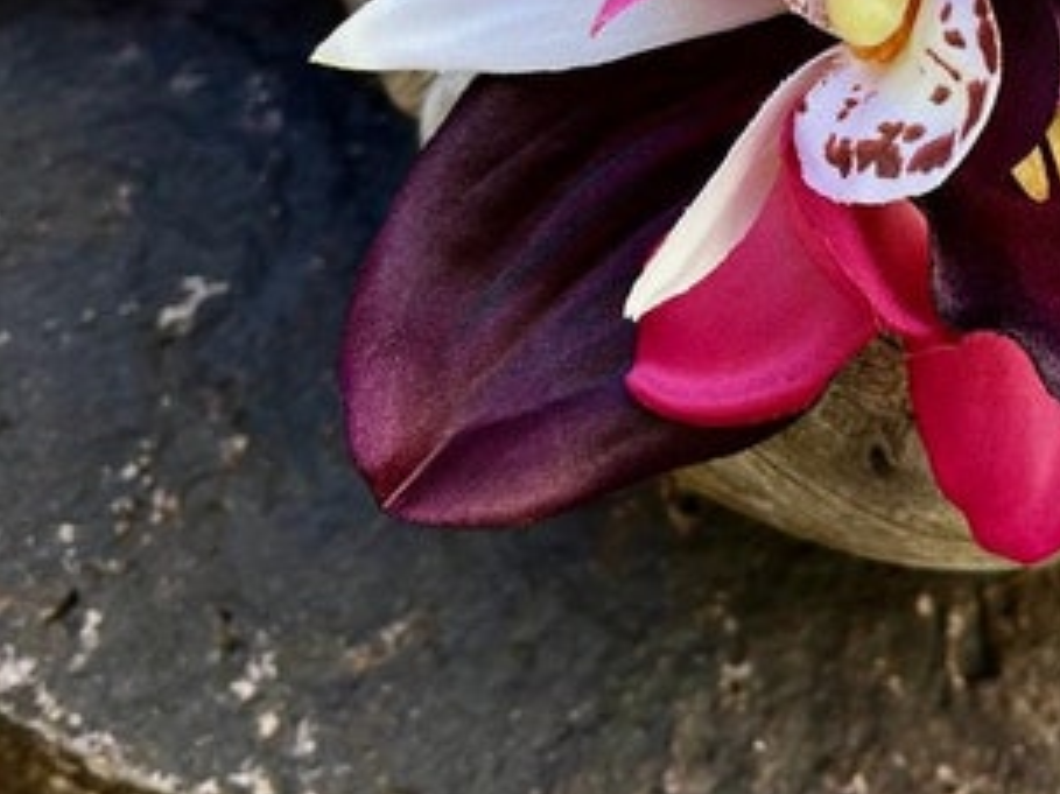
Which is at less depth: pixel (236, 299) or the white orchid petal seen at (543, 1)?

the white orchid petal seen at (543, 1)

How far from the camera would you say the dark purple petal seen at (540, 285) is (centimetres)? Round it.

41 centimeters

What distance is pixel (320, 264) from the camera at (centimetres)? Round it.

49 centimeters

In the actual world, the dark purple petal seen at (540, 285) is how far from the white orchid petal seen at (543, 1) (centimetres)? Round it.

3 centimeters

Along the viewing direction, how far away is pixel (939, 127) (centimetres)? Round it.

38 centimeters

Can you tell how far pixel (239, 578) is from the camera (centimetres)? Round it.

47 centimeters

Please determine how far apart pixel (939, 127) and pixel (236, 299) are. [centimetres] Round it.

15 centimeters

